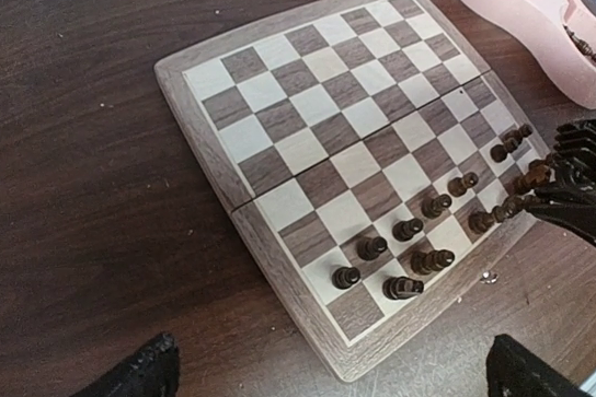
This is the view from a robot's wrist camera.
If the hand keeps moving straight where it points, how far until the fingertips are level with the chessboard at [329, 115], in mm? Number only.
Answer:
216
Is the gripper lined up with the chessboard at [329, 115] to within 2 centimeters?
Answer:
Yes.
